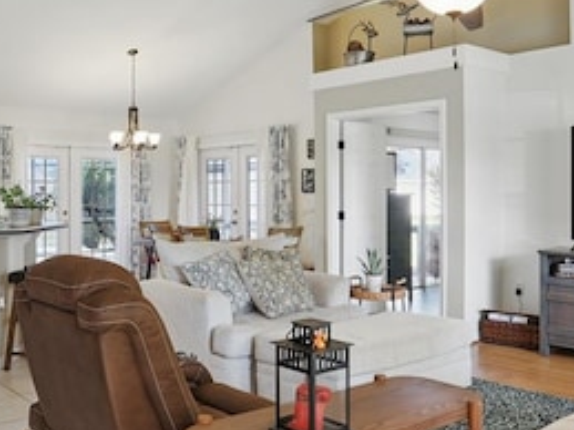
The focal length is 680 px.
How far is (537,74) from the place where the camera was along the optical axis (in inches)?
241

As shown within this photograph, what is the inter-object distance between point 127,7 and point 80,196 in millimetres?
3044

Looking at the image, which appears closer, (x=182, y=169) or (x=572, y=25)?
(x=572, y=25)

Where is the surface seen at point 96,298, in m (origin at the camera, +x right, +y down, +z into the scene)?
(-0.50, 0.22, 1.73)

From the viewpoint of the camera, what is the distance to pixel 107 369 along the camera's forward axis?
1696 mm

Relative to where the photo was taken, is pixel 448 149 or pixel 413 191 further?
pixel 413 191

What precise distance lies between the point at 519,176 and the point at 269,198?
10.2 ft

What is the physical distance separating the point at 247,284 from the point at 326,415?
8.26ft

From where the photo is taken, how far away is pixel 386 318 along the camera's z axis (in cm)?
416

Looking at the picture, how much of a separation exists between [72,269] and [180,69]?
22.1 ft

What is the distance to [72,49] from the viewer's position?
719 cm

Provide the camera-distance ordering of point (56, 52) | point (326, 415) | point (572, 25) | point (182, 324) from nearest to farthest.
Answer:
point (326, 415) → point (182, 324) → point (572, 25) → point (56, 52)

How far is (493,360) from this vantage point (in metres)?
5.30

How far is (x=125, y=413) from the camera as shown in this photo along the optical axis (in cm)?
173

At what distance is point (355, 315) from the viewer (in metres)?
4.39

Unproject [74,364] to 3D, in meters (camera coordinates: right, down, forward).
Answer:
(-0.59, 0.41, 1.81)

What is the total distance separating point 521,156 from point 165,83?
173 inches

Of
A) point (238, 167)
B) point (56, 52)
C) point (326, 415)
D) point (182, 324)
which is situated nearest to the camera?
point (326, 415)

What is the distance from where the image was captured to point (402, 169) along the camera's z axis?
8120 millimetres

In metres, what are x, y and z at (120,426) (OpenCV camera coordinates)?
(-0.44, 0.55, 1.72)

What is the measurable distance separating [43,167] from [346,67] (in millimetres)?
4221

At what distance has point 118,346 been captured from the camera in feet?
5.60

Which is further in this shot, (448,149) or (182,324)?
(448,149)
